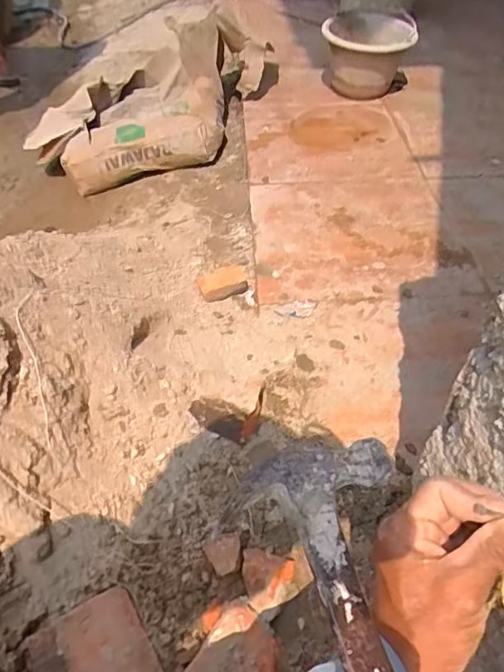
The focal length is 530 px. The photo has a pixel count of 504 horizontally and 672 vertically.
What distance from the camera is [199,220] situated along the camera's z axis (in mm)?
1171

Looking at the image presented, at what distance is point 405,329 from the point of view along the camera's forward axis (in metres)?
0.864

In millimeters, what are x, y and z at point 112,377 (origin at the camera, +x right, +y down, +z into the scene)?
(-175, 52, 666)

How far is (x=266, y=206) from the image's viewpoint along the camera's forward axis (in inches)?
45.68

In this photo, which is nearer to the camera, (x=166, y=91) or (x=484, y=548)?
(x=484, y=548)

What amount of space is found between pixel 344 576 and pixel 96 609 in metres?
0.385

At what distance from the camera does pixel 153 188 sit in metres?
1.365

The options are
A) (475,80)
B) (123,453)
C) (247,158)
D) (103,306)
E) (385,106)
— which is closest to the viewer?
(123,453)

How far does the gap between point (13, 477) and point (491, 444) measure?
1.461ft

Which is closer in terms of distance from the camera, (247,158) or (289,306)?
(289,306)

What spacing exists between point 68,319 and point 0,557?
27.9cm

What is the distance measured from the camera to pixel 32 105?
2328mm

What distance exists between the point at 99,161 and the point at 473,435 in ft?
3.906

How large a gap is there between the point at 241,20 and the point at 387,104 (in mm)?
494

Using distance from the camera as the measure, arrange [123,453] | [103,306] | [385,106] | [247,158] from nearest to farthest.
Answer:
[123,453], [103,306], [247,158], [385,106]

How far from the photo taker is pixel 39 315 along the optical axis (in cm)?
63.6

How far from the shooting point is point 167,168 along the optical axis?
1383 mm

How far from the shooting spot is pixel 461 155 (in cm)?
134.3

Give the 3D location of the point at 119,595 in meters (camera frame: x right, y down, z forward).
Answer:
(-0.134, 0.261, 0.537)

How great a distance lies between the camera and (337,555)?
23.8 centimetres

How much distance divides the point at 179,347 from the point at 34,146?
1.089 m

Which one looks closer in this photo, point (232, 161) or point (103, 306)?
point (103, 306)

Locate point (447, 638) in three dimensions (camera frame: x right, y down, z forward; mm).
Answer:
(111, 171, 299)
